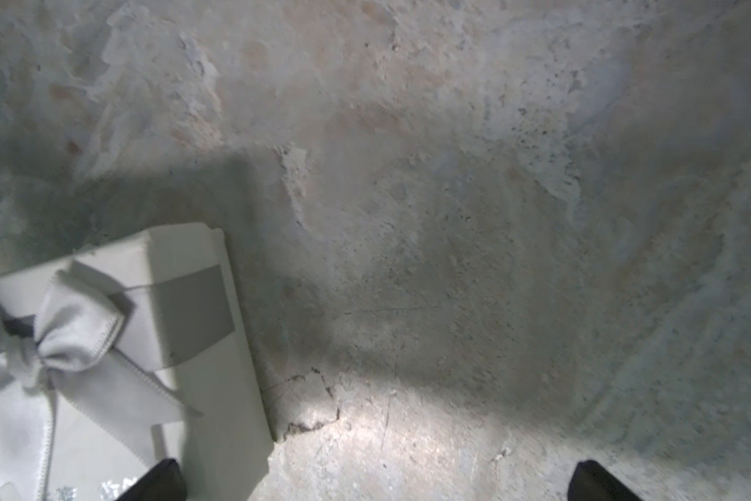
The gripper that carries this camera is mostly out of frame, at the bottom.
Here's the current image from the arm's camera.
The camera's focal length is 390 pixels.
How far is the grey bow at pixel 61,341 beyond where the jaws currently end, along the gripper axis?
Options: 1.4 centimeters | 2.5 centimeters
1.4 centimeters
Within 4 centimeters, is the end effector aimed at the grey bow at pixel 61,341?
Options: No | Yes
No
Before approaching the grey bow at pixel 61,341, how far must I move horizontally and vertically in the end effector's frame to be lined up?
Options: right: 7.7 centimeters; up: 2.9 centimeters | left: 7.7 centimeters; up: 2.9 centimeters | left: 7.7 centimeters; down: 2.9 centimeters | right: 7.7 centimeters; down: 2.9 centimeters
left: 7.7 centimeters; up: 2.9 centimeters
